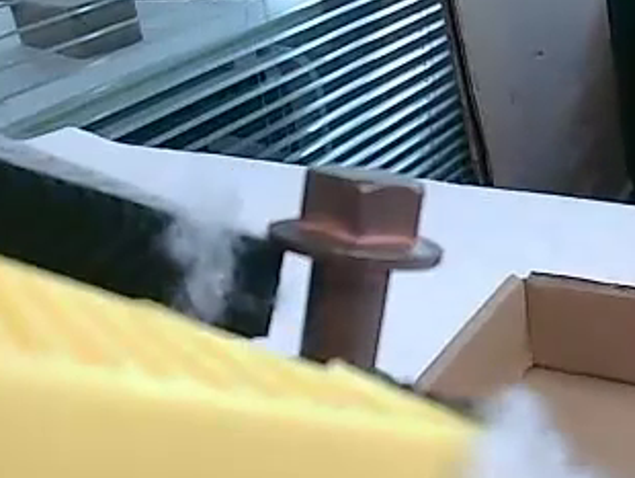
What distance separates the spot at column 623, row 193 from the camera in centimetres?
153.8

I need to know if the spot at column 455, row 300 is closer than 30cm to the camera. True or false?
false

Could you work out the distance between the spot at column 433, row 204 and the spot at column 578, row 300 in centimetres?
22.0

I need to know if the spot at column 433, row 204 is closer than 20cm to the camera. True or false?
false

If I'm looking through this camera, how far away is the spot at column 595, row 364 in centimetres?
34.8

